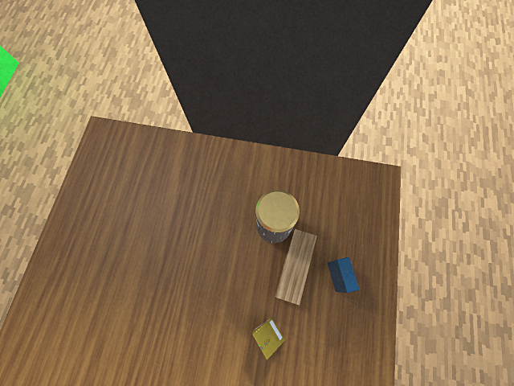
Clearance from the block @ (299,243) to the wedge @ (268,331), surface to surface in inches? 1.3
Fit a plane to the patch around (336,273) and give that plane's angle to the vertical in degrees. 1
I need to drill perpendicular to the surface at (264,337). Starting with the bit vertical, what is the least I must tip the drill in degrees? 47
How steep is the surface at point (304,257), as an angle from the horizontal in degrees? 0
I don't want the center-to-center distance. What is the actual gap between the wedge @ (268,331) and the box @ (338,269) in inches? 4.7
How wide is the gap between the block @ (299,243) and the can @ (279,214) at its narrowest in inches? 0.2
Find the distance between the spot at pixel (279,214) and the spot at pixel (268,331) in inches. 8.0
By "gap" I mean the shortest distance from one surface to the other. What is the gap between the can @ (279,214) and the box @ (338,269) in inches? 3.3
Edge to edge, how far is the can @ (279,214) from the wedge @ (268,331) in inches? 5.0
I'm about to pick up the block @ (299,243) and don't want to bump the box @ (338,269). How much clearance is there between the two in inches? 1.3
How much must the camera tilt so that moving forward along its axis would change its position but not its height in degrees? 72
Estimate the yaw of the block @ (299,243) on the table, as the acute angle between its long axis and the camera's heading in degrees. 19
